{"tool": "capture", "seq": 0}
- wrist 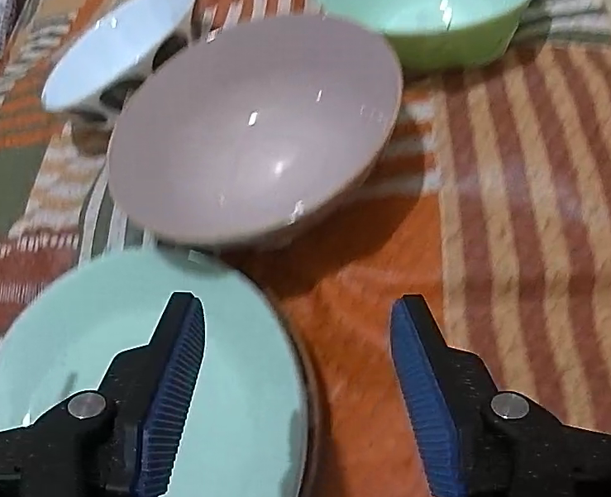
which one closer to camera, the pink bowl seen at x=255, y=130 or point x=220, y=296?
Point x=220, y=296.
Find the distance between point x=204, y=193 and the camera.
284 mm.
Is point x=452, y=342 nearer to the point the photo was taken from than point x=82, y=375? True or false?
True.
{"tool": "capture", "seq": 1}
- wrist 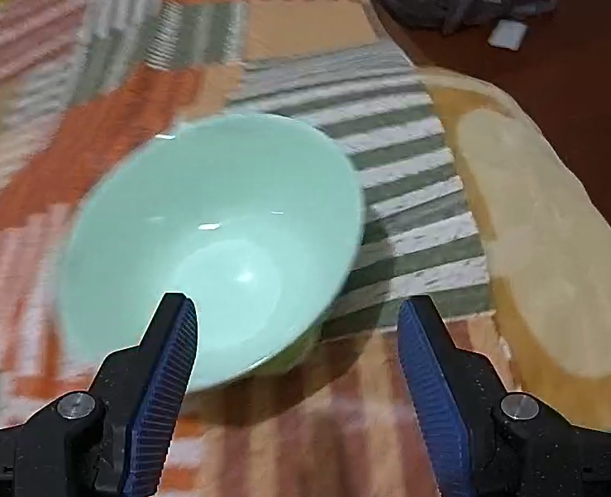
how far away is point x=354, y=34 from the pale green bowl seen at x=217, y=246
282 mm.
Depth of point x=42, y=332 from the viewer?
251 mm.
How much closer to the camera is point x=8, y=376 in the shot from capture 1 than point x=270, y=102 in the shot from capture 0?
49 mm.
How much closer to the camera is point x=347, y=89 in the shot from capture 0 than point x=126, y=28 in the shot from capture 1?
253 mm.
